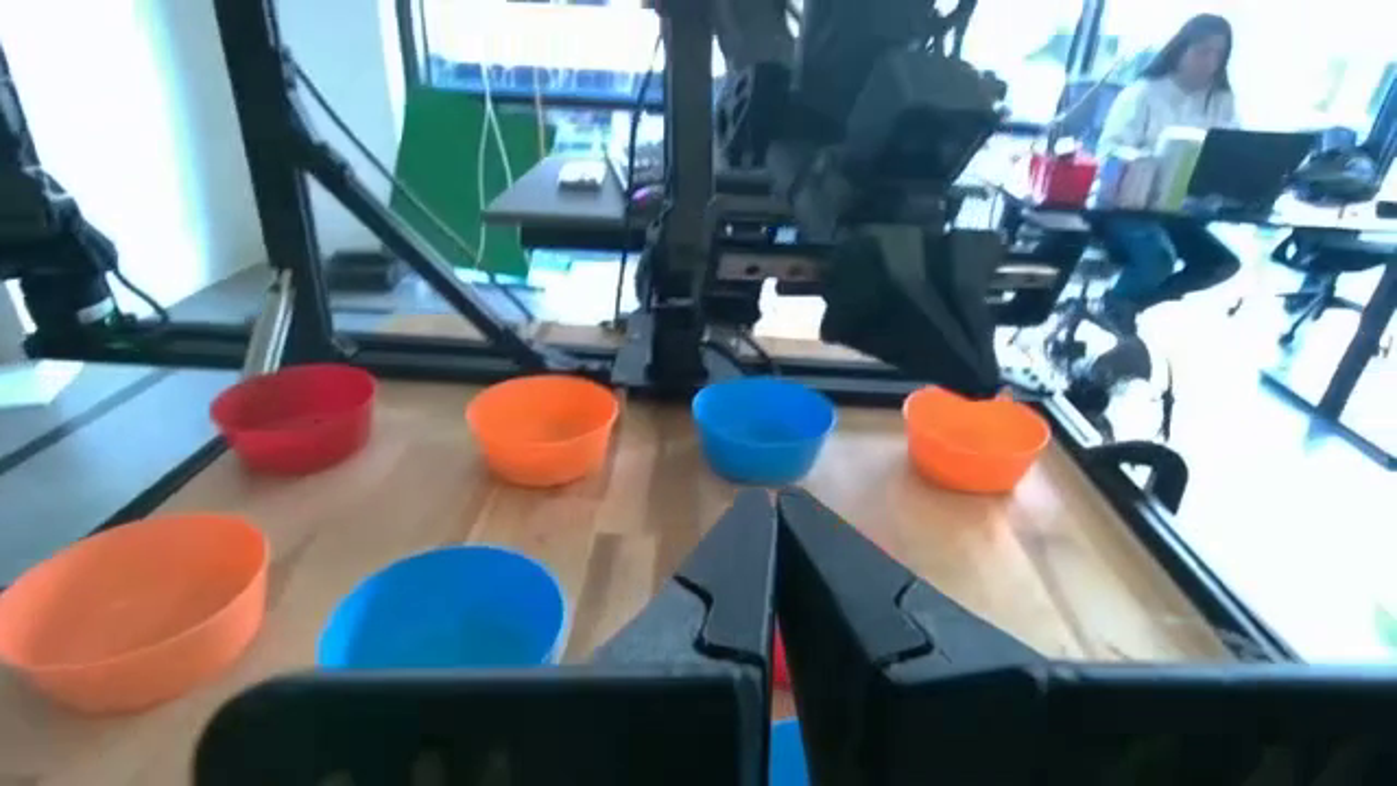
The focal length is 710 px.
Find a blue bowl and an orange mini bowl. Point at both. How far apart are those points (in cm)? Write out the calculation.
Blue bowl: pixel (463, 608), depth: about 41.7 cm
Orange mini bowl: pixel (134, 612), depth: about 40.5 cm
Difference across the image: about 18.7 cm
Depth difference = 41.7 - 40.5 = 1.2 cm
Straight-line distance = sqrt(difference across the image^2 + depth difference^2) = sqrt(18.7^2 + 1.2^2) = 18.7 cm
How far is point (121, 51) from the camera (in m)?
2.733
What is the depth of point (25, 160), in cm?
62.2
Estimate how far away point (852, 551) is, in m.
0.082
